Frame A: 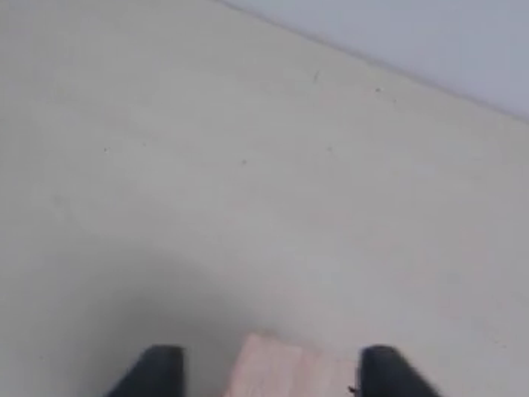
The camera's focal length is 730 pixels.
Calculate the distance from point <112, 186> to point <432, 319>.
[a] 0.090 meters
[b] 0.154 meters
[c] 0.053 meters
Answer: b
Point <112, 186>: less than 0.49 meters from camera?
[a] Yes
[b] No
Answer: a
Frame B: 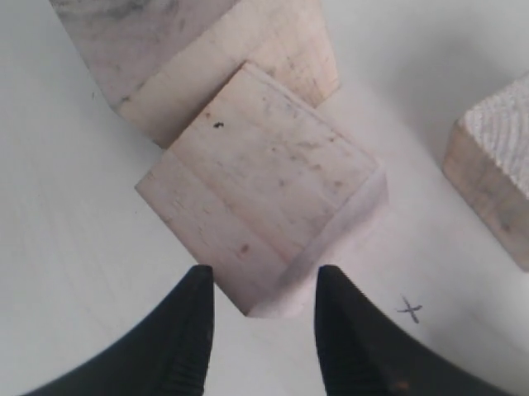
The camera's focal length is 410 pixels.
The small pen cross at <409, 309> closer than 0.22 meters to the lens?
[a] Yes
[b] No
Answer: a
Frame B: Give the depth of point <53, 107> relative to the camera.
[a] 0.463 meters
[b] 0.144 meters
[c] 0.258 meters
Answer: c
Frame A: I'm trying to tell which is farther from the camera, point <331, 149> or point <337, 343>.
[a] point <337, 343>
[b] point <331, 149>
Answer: b
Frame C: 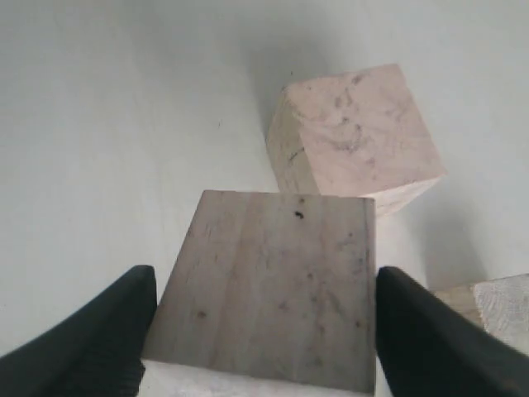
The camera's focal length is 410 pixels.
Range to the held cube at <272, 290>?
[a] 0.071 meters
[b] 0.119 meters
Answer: b
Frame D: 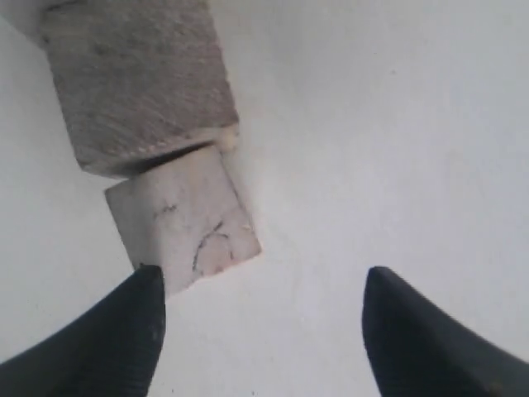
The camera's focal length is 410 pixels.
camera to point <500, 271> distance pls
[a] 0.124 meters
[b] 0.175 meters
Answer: b
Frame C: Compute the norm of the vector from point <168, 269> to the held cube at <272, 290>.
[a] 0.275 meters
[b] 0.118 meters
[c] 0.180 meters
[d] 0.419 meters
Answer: c
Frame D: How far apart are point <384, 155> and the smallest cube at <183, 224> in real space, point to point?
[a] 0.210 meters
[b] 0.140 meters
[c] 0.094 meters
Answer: c
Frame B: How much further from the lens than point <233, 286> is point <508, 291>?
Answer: 0.031 meters.
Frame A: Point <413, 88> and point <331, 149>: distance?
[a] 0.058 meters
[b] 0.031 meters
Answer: a
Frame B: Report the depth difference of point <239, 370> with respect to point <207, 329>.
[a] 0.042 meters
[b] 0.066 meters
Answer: b
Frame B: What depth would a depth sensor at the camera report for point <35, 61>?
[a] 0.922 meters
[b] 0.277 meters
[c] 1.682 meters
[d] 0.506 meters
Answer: b
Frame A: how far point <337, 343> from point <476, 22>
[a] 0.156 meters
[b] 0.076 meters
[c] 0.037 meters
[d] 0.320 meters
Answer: a
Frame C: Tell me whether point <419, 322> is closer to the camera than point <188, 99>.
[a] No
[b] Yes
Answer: b
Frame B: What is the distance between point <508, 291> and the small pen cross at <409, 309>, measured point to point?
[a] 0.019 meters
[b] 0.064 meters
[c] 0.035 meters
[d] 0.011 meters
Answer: c
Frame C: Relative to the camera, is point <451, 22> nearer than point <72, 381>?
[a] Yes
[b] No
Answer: b
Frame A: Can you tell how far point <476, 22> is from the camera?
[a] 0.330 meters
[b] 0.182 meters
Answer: a
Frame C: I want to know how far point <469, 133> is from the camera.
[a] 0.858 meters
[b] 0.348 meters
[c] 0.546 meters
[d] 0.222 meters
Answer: b
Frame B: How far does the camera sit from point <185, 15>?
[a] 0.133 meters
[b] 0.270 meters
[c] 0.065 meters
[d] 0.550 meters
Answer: a
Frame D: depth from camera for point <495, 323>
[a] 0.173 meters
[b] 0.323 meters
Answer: a
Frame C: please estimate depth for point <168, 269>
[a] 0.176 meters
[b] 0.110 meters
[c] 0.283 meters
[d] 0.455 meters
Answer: c
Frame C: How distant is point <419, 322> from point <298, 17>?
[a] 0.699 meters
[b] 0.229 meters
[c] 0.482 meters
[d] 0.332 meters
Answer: d
